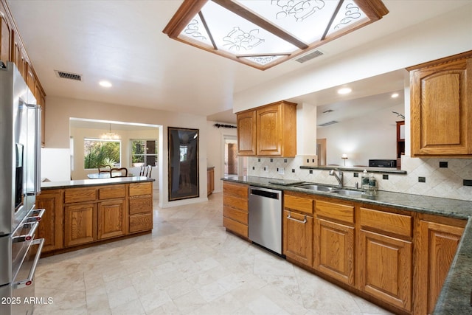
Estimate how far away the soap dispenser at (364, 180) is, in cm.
223.6
